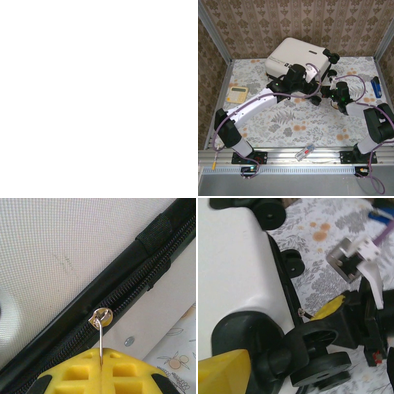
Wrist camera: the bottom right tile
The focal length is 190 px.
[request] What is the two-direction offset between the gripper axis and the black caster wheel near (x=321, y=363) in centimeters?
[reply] The move is 0.3 cm right and 5.5 cm down.
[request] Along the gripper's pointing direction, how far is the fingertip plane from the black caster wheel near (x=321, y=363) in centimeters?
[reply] Estimated 4.6 cm.
